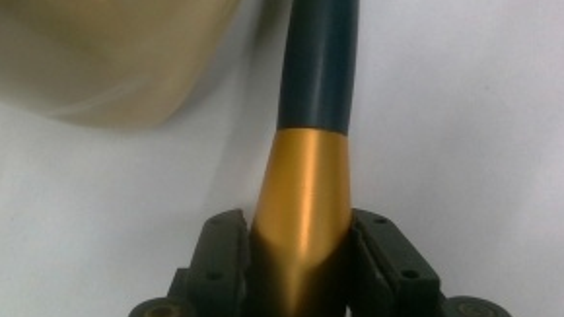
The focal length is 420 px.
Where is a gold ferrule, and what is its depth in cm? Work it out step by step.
Location: (304, 209)
Opposite edges: (251, 233), (344, 239)
Span in the image = sqrt((344 - 251)^2 + (239 - 233)^2) = 93 px
Real span: about 1.8 cm
Depth = focal length * real span / span in the image = 420 * 1.8 / 93 = 8.1 cm
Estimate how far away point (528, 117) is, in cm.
11.1
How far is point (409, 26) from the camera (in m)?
0.110
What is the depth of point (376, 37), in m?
0.110
